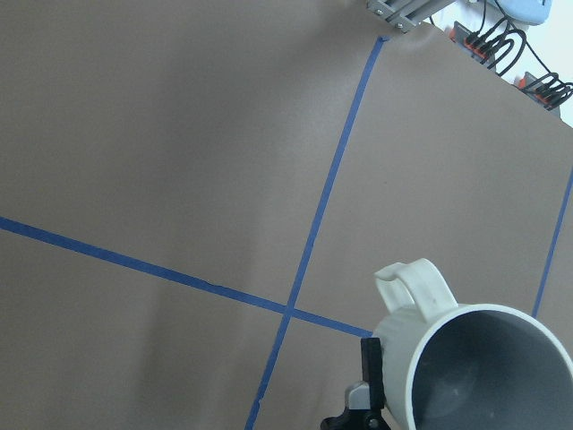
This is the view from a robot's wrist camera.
Depth estimate for the spot at pixel (195, 149), please. [meters] Answer in a sentence. Answer: The picture puts the spot at pixel (195, 149) at a depth of 0.431 m.
Please tell me the depth of the spot at pixel (480, 149) as seen from the camera. [meters] Answer in a sentence. Answer: Relative to the camera, the spot at pixel (480, 149) sits at a depth of 0.581 m.
If I'm looking through this camera, how far away is the spot at pixel (241, 70), in meters? Answer in a sentence. Answer: The distance from the camera to the spot at pixel (241, 70) is 0.448 m.
How much distance separates the camera from the spot at pixel (385, 27), in meters? Answer in a sentence. Answer: As far as I can tell, the spot at pixel (385, 27) is 0.515 m from the camera.
Measure the spot at pixel (195, 149) to the spot at pixel (359, 170), straight line. [meters] Answer in a sentence. Answer: The segment joining the spot at pixel (195, 149) and the spot at pixel (359, 170) has a length of 0.198 m.
I'd like the distance from the camera to the spot at pixel (397, 204). [meters] Tell me briefly. Answer: The depth of the spot at pixel (397, 204) is 0.529 m.
does the camera sit more than 0.3 m from the spot at pixel (443, 99)
Answer yes or no. Answer: yes
